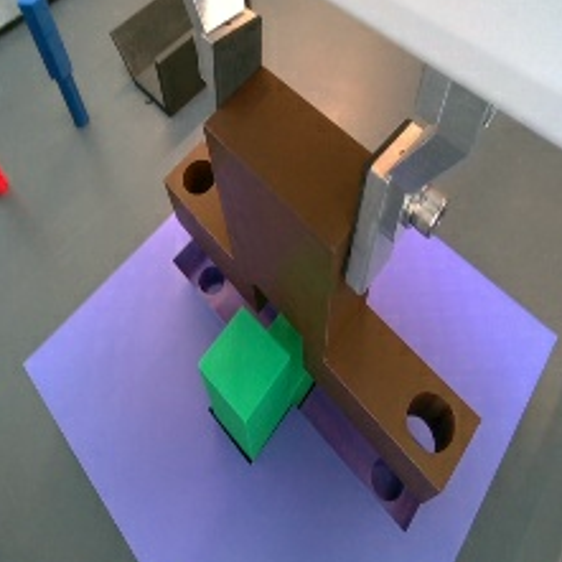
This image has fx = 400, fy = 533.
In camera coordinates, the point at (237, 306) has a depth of twenty-seven centimetres.
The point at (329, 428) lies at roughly twenty-four centimetres from the camera.
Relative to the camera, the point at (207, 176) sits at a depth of twenty-six centimetres.
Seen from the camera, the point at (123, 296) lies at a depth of twenty-five centimetres.
